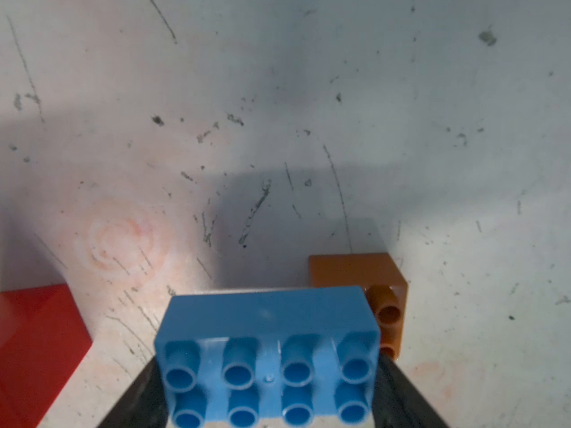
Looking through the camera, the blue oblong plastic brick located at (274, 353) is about 8cm away.
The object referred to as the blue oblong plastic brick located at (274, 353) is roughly 6cm long.
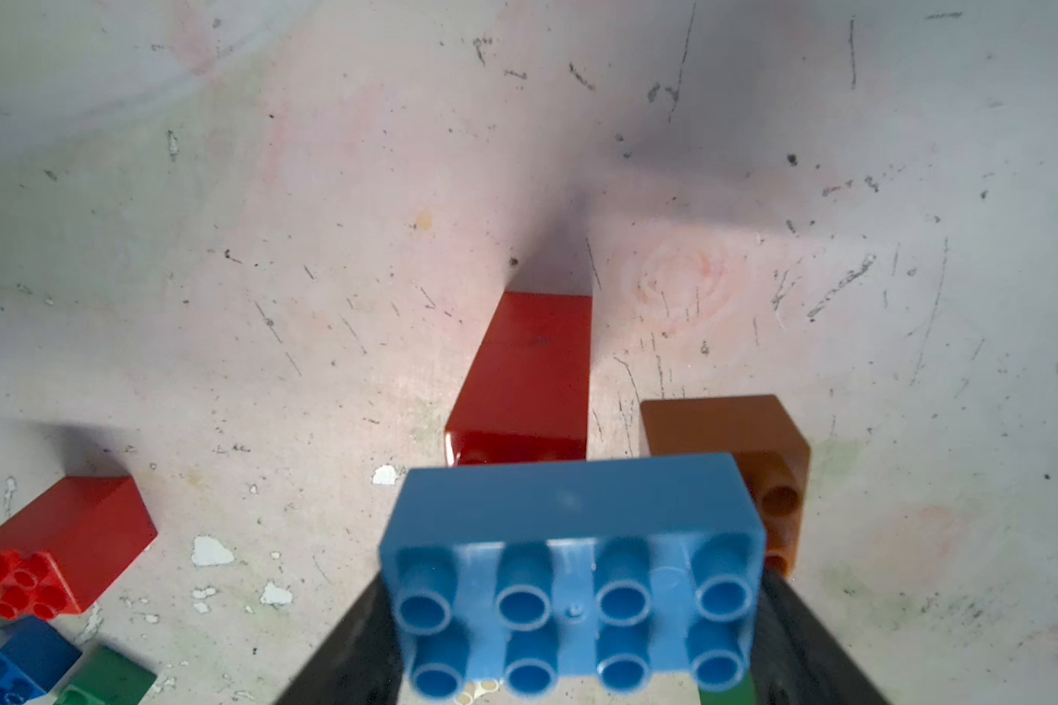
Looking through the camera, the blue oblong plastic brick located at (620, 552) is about 8cm away.
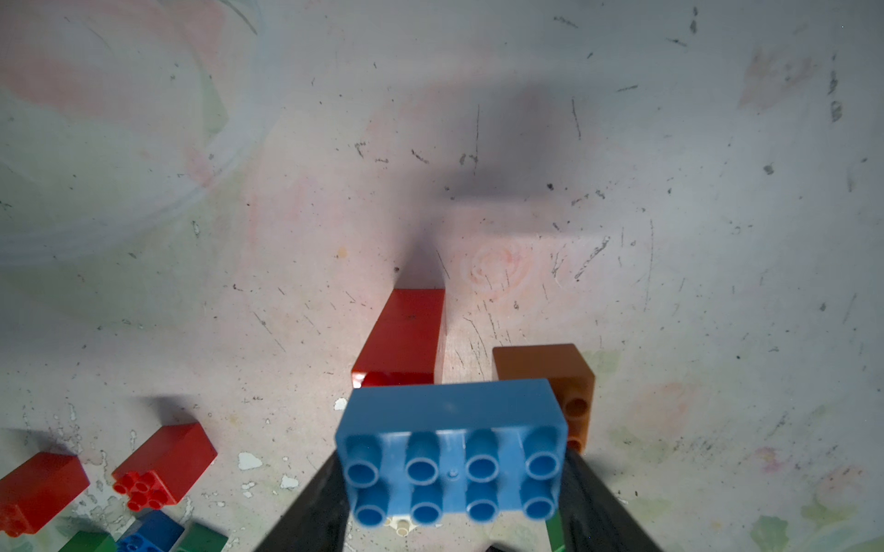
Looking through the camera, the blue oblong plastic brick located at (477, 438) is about 8cm away.
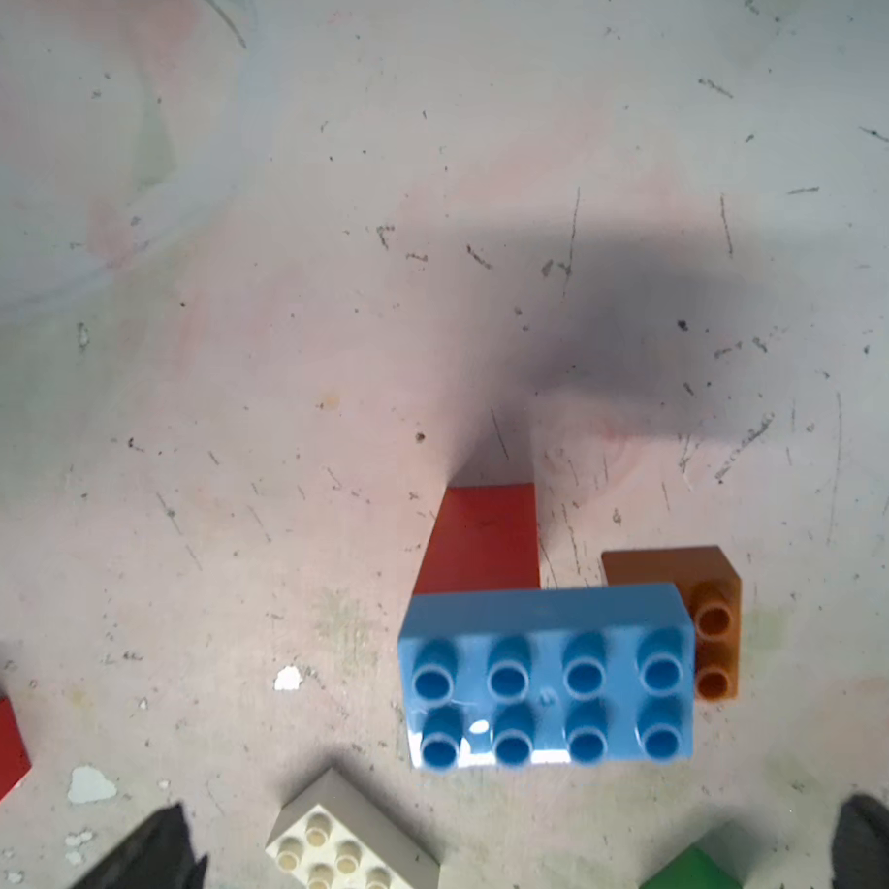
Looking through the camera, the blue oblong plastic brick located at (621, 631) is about 14cm away.
